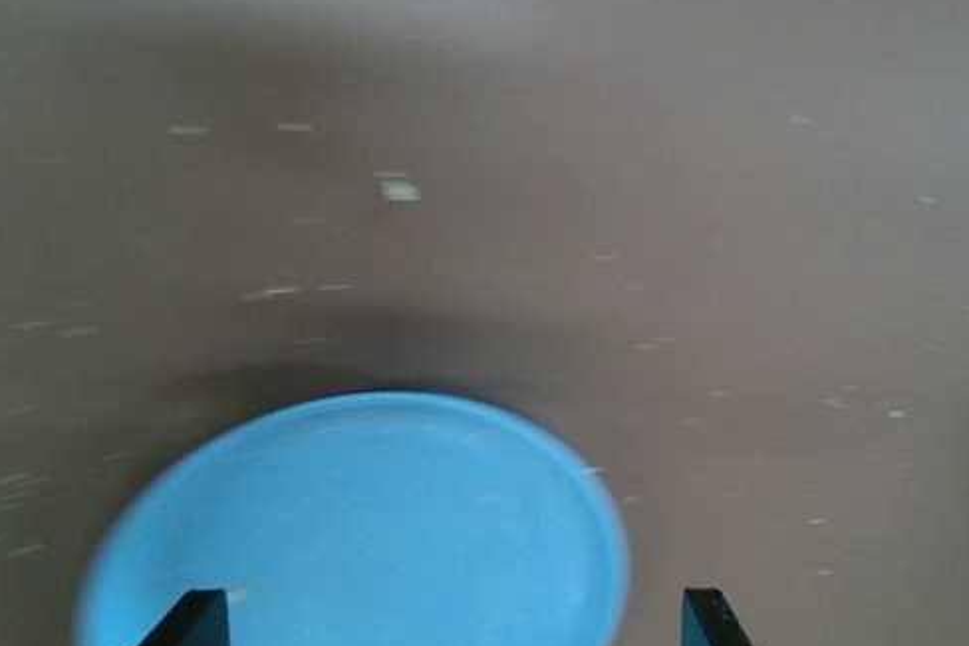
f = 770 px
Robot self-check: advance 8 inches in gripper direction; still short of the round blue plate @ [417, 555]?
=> no
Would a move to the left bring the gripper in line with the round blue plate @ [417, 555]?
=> yes
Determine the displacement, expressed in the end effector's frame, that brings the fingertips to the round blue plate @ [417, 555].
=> left 1.0 inches / down 1.8 inches / forward 5.5 inches
